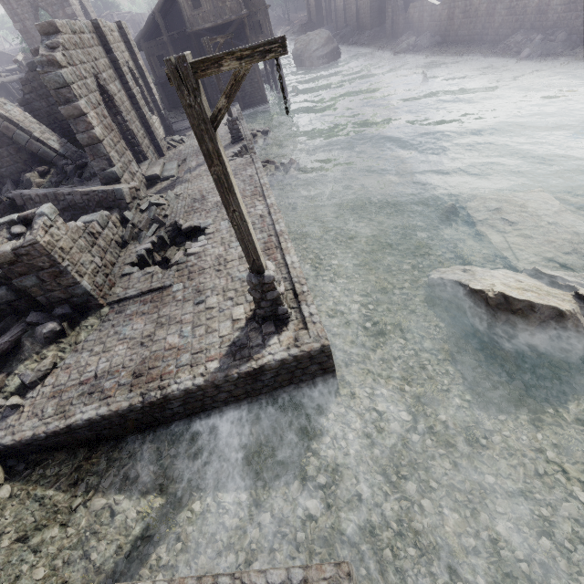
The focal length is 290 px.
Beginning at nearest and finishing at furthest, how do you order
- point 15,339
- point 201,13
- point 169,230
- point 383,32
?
point 15,339
point 169,230
point 201,13
point 383,32

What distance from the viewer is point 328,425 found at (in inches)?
251

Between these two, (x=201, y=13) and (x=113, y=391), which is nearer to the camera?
(x=113, y=391)

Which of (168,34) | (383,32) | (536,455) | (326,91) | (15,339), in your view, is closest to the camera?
(536,455)

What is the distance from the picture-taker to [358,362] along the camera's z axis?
7391 mm

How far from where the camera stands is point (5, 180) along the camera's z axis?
1820cm

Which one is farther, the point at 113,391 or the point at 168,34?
the point at 168,34

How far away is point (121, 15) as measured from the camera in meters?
49.9

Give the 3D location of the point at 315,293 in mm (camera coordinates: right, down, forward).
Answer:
(750, 44, 9406)

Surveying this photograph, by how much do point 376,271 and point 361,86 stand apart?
28.7 m

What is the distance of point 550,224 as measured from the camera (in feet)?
30.8

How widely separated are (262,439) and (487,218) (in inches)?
407

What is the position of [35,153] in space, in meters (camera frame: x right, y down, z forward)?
(-15.24, -8.20, 17.33)

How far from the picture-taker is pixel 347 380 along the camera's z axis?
7.09 meters

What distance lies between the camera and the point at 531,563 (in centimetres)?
453

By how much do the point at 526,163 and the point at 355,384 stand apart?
44.5 feet

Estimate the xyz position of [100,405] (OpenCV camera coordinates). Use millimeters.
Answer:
(-3880, 2305, 5926)

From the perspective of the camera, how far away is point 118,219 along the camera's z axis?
11211 millimetres

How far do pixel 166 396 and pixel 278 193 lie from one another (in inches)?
468

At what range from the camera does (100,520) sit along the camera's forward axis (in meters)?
5.40

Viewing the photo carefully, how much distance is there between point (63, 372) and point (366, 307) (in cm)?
798

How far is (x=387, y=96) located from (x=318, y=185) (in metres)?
16.8

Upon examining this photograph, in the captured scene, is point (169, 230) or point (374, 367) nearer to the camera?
point (374, 367)
